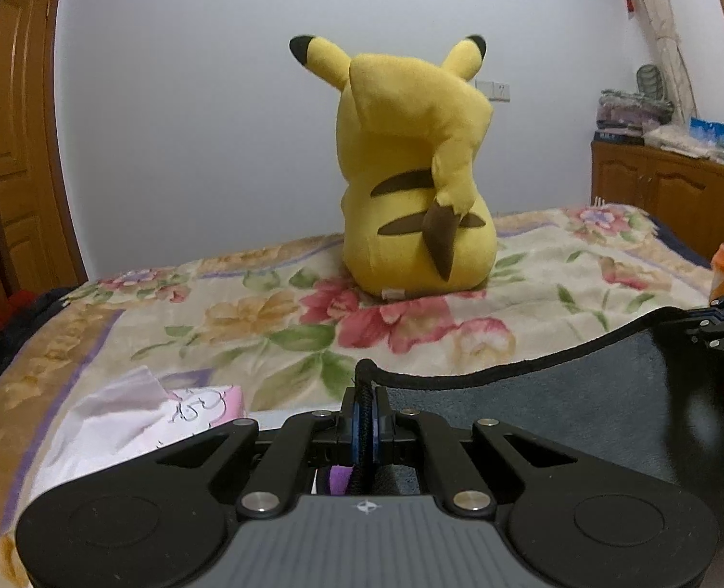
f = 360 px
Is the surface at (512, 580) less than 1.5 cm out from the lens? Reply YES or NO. NO.
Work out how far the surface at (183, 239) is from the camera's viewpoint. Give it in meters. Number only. 1.392
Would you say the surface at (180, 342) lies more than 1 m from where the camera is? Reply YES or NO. NO.
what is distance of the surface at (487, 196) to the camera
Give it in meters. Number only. 1.516
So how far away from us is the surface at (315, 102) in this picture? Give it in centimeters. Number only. 126.2
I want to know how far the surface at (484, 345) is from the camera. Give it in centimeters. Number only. 37.8
